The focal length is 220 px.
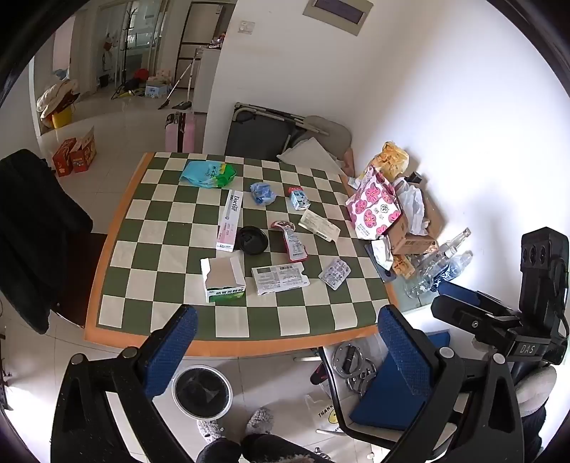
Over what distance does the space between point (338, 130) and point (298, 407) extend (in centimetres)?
178.1

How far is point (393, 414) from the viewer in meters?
0.517

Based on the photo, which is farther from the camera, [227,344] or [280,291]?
[280,291]

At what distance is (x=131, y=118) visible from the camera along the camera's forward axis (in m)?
1.990

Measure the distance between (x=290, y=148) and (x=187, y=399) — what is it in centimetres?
159.0

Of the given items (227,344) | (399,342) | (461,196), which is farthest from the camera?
(461,196)

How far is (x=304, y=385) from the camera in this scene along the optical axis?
3.461ft

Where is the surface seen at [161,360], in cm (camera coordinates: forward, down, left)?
(7.0, 4.9, 5.2)

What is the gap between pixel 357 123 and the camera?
1304 millimetres

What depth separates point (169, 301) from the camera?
0.440 meters

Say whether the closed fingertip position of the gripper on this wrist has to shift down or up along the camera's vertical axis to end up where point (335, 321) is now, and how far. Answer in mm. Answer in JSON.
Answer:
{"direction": "down", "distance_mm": 177}

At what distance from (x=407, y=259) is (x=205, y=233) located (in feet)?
2.415

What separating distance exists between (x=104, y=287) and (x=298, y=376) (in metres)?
1.085

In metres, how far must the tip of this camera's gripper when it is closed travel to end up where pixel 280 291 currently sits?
0.429

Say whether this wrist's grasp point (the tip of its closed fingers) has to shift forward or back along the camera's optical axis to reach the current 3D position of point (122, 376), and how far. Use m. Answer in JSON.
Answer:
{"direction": "back", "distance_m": 0.080}

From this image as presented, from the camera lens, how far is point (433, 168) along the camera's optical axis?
30.88 inches

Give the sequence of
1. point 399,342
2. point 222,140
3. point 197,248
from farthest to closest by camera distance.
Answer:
point 222,140
point 197,248
point 399,342

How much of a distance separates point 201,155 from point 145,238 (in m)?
0.434

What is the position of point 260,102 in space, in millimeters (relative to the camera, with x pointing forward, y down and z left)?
(1256, -950, 179)

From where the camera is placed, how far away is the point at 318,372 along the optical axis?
43.80 inches

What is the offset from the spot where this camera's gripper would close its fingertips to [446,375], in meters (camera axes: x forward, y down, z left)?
(-0.077, 0.015, -0.060)

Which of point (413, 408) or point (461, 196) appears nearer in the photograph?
point (413, 408)

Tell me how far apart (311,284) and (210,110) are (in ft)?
4.438

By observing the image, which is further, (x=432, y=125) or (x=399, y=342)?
(x=432, y=125)

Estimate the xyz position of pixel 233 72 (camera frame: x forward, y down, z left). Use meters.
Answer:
(1.044, -1.080, 0.337)

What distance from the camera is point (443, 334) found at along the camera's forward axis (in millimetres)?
673

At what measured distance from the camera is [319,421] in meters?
0.879
